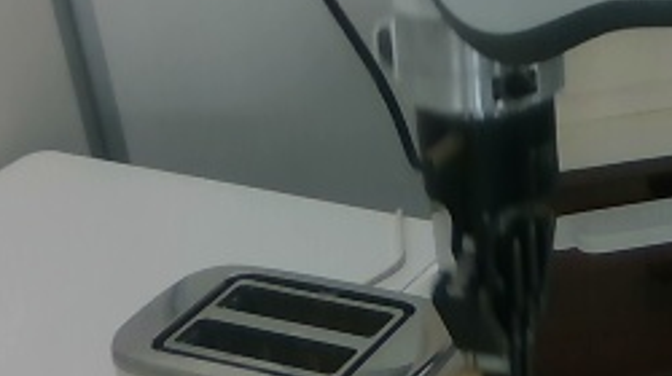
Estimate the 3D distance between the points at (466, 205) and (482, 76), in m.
0.073
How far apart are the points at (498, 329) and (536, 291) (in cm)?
6.0
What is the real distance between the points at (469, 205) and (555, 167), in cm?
5.2
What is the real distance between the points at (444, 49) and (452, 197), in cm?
8.3
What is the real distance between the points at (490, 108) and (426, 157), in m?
0.049
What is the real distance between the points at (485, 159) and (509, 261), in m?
0.066
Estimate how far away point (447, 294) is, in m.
0.859
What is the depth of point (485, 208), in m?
0.859
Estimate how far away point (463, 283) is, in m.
0.854
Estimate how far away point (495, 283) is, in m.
0.892
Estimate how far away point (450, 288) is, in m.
0.856
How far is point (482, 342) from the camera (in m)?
0.894
